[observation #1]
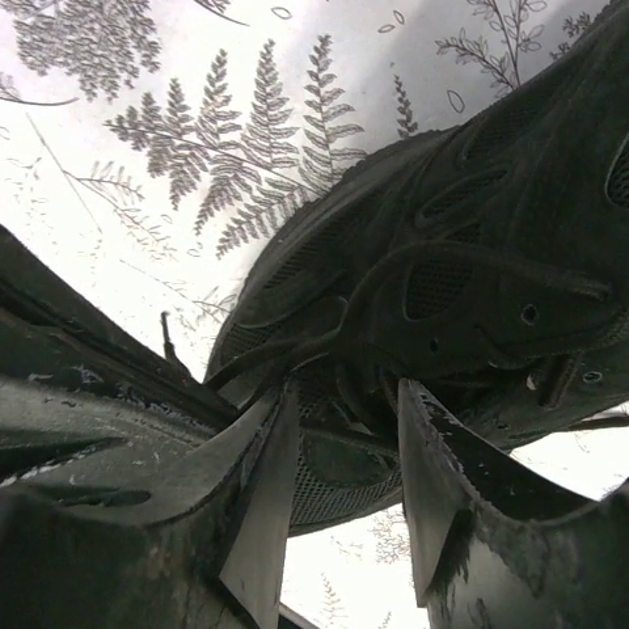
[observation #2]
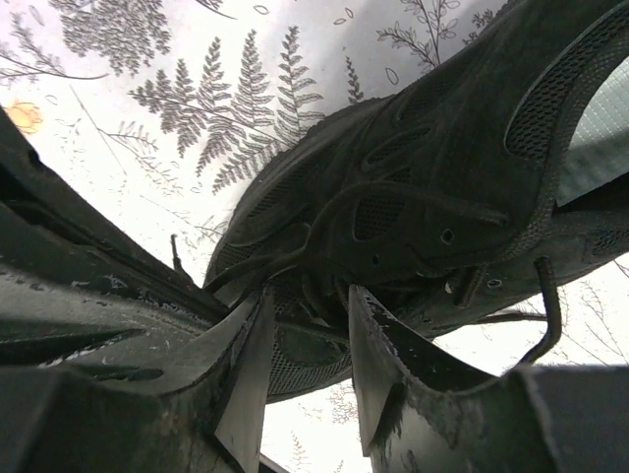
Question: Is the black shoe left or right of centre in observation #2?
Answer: right

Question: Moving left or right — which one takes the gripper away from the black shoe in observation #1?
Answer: left

